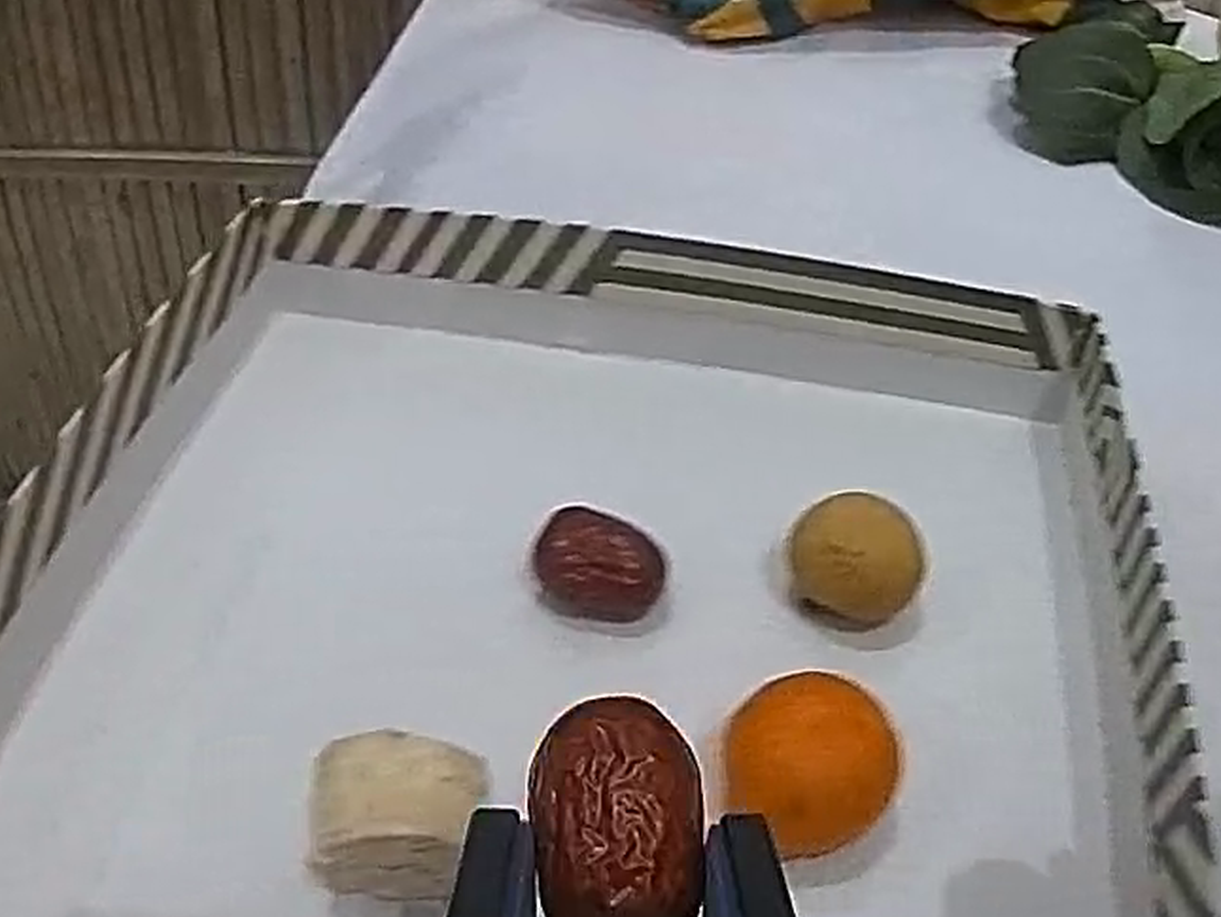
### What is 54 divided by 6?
54 divided by 6 is 9.

### I'd like to know the width of the brown longan at [855, 564].
3.0cm

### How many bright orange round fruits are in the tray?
There is one bright orange round fruit in the tray.

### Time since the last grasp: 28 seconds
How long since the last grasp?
It has been 28 seconds since the last grasp.

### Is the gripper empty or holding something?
The gripper is holding something between its jaws.

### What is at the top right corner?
Leafy green vegetables

